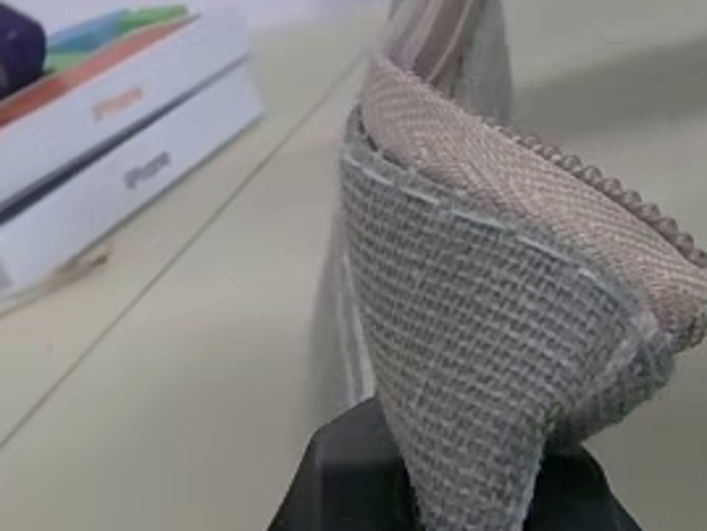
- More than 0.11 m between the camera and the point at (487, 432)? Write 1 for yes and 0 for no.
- 0
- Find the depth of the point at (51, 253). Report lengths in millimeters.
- Around 431 mm
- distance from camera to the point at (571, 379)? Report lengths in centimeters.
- Around 6.3 cm
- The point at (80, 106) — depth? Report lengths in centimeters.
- Around 46.7 cm
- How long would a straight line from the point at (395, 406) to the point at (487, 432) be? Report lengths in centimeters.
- Around 0.7 cm
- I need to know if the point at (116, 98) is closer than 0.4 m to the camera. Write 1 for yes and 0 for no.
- 0
